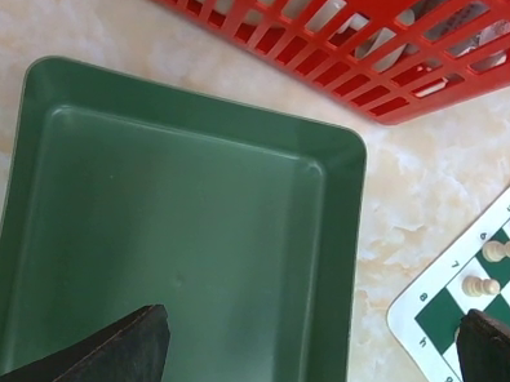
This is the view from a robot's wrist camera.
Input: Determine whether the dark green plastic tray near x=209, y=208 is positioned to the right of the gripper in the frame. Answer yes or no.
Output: No
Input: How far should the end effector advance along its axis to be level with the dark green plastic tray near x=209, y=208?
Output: 149 mm
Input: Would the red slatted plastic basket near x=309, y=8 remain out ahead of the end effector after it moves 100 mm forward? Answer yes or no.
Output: Yes
